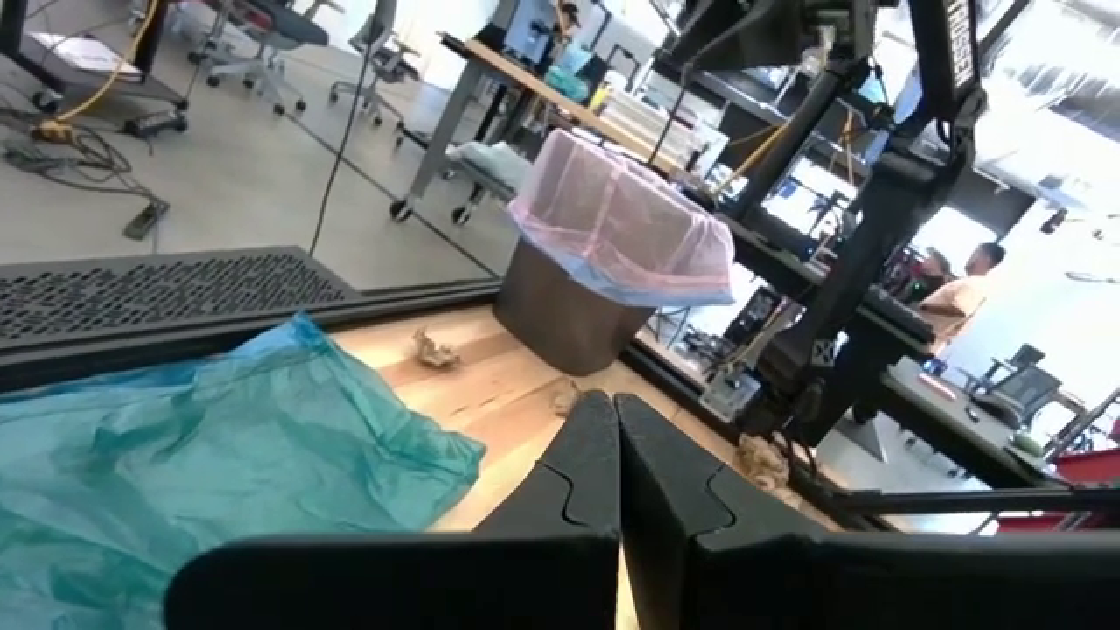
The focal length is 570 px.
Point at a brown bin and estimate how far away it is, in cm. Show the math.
Location: (578, 329)
Edge pixels: (502, 283), (622, 348)
Size in the image = √((622 − 502)² + (348 − 283)²) = 136 px
Real size ≈ 17.3 cm
Depth = focal length × real size / size in the image = 570 × 17.3 / 136 = 72.5 cm
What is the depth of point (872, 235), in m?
0.641
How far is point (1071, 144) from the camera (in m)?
3.767
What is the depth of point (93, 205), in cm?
199.7
